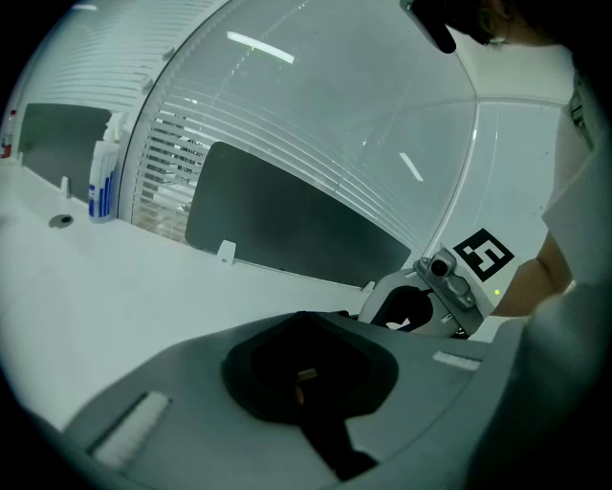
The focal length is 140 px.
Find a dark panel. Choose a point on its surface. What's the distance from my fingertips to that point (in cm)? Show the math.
Where the fingertips would meet: at (316, 309), depth ≈ 11.0 cm
Dark panel: at (288, 230), depth ≈ 35.2 cm
Ahead = object depth - fingertip depth = 35.2 - 11.0 = 24.2 cm
Right of the fingertips ≈ -5.3 cm
Down from the fingertips ≈ -8.5 cm
Straight-line distance = √(ahead² + right² + down²) = √(24.2² + (-5.3)² + (-8.5)²) = 26.2 cm
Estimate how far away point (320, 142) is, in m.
0.32
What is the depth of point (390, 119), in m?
0.34
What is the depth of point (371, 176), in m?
0.41
